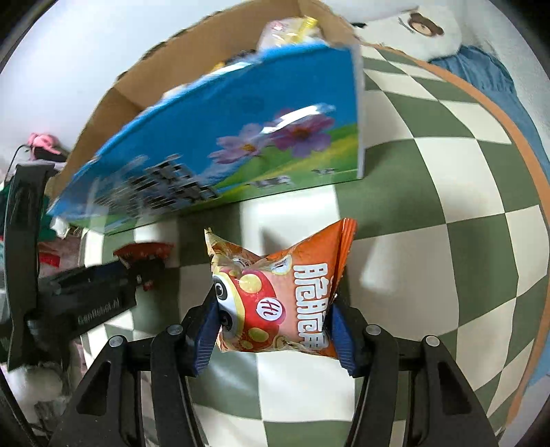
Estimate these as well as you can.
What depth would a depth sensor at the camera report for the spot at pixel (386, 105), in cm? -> 15.9cm
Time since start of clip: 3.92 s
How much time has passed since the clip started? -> 3.92 s
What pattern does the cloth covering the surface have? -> The cloth has a checkered pattern of green and off-white squares.
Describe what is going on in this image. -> A black gripper holds a shiny snack packet above a cloth-covered surface, with an open cardboard box just beyond it.
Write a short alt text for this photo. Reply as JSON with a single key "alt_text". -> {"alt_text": "Wrist-camera view of a robotic gripper holding a snack packet near an open cardboard box"}
